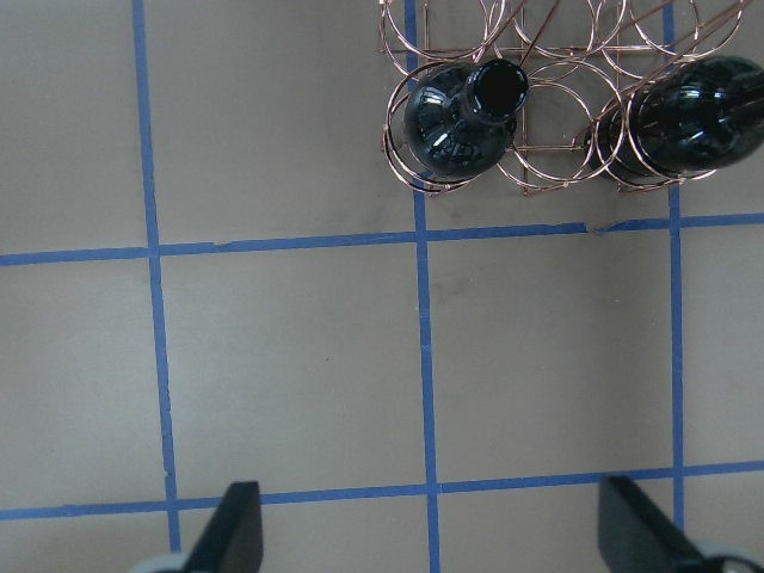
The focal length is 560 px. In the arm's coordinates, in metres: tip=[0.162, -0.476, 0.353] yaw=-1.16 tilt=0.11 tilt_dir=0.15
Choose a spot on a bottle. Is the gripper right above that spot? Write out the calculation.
Bottle: at (457, 142)
Going straight down, the gripper lands at: (388, 348)
Gap right in the picture ≈ 0.039 m
Gap up in the picture ≈ 0.143 m
Picture right, in the arm's axes = (cos(yaw), sin(yaw)) = (cos(-1.16), sin(-1.16)) = (0.399, -0.917)
Picture up, in the arm's axes = (-sin(yaw), cos(yaw)) = (0.917, 0.399)
Move = gap right · picture right + gap up · picture up = 0.039 · (0.399, -0.917) + 0.143 · (0.917, 0.399) = (0.147, 0.021) m
Goal = tip + move = (0.162, -0.476) + (0.147, 0.021) = (0.309, -0.455) m
Length of the move = √(0.147² + 0.021²) = 0.148 m
Lined up (within 0.02 m)? 0.148 ≥ 0.02, so no
